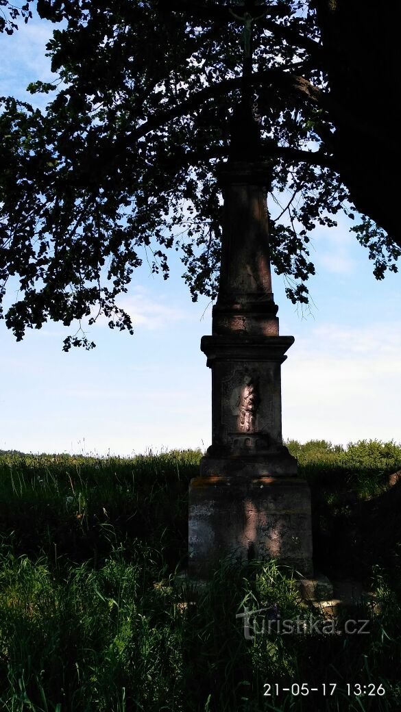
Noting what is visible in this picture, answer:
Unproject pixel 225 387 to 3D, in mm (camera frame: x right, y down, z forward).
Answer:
(265, 342, 6945)

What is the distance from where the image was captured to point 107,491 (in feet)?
29.1

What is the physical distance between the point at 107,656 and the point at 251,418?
130 inches

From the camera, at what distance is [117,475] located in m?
10.5

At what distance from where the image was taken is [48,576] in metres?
6.02

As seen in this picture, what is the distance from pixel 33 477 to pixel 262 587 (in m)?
6.63

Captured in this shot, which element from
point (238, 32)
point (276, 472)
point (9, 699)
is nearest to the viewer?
point (9, 699)

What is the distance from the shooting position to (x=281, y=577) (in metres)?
6.15

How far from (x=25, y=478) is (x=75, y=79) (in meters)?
6.69

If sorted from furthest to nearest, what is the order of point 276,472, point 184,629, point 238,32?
point 238,32, point 276,472, point 184,629

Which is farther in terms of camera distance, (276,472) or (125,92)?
(125,92)

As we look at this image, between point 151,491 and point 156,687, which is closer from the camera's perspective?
point 156,687

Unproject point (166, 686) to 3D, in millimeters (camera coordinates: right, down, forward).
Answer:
(-206, 1989, 3895)

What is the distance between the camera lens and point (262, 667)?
13.4 feet

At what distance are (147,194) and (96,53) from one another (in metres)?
3.09

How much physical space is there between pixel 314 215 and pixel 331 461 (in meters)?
5.11

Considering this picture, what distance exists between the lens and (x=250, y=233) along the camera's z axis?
7.23m

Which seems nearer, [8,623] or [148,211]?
[8,623]

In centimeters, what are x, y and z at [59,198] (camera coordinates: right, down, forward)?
(-205, -229, 942)

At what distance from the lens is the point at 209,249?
1341 cm

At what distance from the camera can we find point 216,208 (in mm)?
12344

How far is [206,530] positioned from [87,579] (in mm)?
1526

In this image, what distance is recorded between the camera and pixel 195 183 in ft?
39.8
